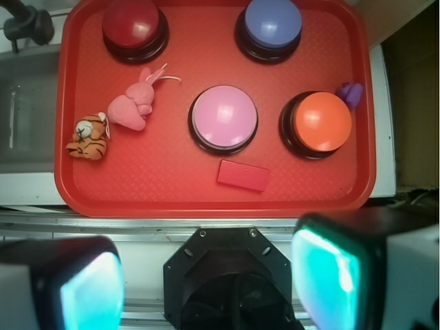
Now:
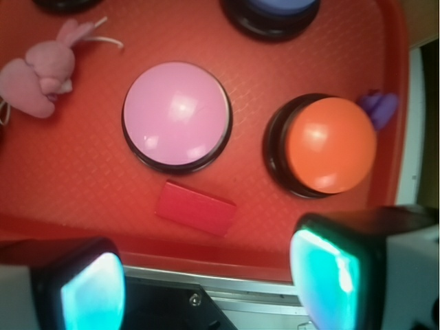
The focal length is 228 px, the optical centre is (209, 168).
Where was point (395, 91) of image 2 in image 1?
[360, 81]
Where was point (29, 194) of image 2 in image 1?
[129, 183]
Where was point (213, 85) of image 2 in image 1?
[243, 96]
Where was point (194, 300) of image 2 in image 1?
[252, 233]
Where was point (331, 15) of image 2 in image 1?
[309, 39]
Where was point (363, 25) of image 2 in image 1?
[332, 41]
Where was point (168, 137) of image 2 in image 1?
[221, 130]
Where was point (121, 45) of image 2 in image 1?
[180, 80]
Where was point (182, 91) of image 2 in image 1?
[226, 102]
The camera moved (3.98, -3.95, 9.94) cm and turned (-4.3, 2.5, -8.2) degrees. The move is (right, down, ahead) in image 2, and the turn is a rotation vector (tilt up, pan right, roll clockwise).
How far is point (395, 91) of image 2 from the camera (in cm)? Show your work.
Same point in image 1: (360, 81)
Lens distortion: too large to triangulate
Depth ~ 19.0 cm
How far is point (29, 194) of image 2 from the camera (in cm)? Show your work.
Same point in image 1: (129, 183)
Lens distortion: too large to triangulate
Depth ~ 18.2 cm
